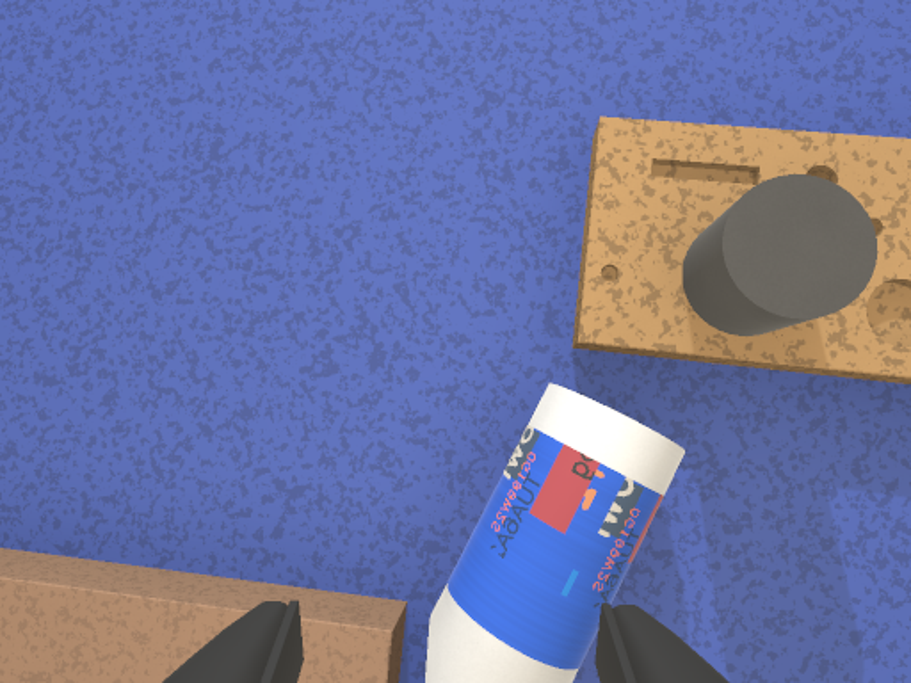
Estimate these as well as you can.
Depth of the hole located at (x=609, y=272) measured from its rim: 0.3 centimeters
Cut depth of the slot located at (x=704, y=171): 0.5 centimeters
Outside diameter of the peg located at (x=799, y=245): 4.0 centimeters
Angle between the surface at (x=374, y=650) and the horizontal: 0 degrees
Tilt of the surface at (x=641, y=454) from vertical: 71 degrees
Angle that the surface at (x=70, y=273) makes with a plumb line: 90 degrees
